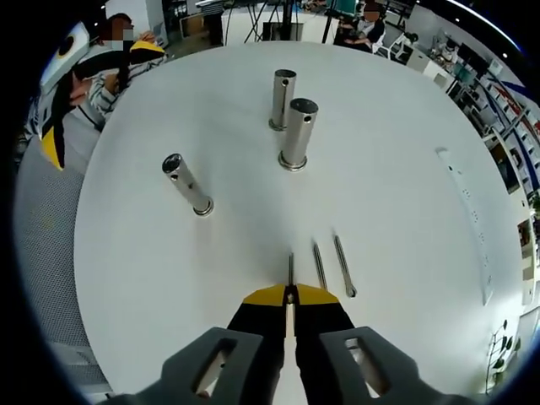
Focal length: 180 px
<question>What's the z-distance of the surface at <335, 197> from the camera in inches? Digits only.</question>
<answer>6.0</answer>
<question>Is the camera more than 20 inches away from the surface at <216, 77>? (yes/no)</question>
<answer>no</answer>
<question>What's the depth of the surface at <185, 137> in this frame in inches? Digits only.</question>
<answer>6.7</answer>
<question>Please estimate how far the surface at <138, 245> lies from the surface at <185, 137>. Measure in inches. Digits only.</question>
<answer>4.9</answer>
